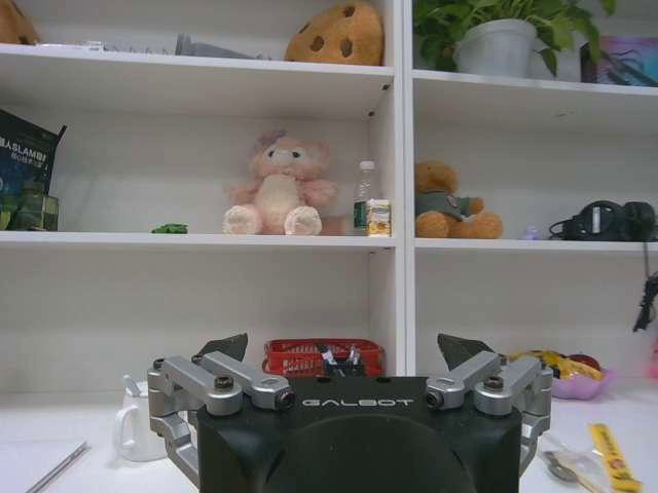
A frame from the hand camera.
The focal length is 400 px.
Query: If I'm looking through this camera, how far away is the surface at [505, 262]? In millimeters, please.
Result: 1053 mm
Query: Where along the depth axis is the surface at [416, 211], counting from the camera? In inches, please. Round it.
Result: 37 in
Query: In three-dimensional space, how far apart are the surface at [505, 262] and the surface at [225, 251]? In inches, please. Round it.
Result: 28 in
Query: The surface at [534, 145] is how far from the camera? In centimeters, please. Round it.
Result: 109 cm
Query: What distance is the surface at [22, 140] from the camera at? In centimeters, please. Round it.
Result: 86 cm
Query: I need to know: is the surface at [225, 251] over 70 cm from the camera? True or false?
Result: true
